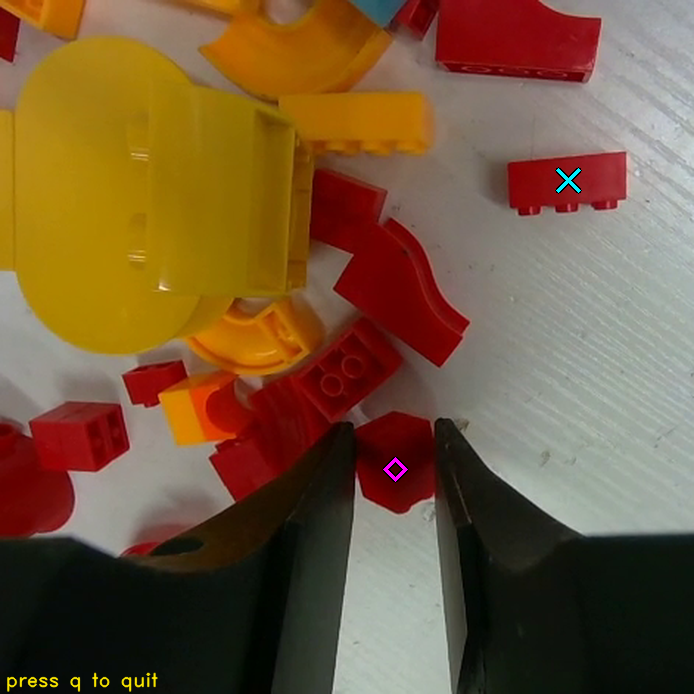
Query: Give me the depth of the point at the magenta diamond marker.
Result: 5.7 inches
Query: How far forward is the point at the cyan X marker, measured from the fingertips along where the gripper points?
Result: 0.9 inches
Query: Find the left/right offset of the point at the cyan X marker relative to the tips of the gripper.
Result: 1.4 inches right
